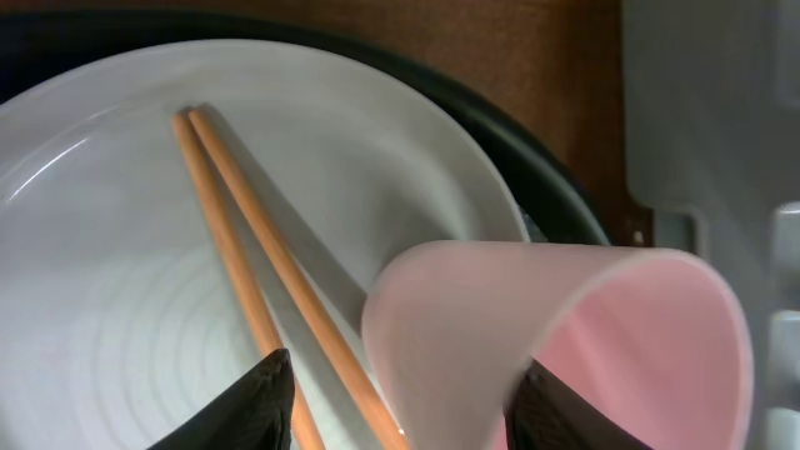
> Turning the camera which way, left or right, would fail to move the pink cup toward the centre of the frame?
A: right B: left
B
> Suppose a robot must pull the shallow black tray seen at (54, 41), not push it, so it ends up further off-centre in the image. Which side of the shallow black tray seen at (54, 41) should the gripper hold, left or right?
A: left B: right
A
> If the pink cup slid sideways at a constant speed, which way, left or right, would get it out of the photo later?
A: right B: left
B
